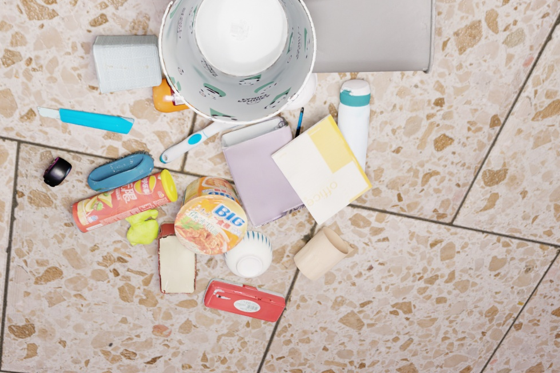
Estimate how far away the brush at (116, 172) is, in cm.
108.0
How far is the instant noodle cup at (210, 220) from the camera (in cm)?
112.6
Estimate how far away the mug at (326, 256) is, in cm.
124.7
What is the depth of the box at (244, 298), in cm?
130.6
